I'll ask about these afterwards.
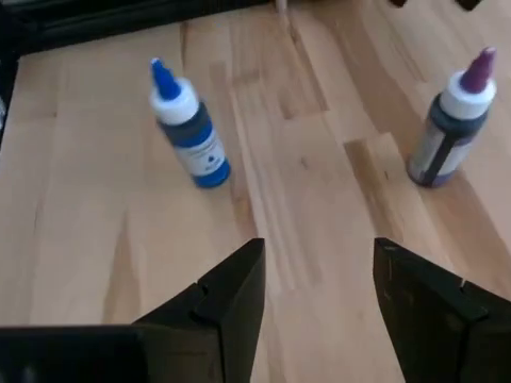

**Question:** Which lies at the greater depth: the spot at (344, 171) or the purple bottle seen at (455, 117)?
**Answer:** the spot at (344, 171)

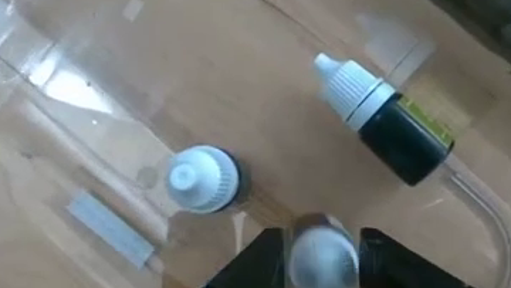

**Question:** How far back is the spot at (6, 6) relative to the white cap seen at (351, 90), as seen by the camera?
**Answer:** approximately 35 millimetres

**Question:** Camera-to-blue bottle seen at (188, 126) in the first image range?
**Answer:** approximately 231 millimetres

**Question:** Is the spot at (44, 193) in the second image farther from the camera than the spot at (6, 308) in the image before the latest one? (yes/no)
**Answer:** no

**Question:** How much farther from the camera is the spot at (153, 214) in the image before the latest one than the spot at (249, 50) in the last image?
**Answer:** 137 millimetres

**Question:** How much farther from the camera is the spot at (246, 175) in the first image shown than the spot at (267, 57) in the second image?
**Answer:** 141 millimetres

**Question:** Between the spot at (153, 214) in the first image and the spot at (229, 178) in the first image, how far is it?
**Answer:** approximately 68 millimetres

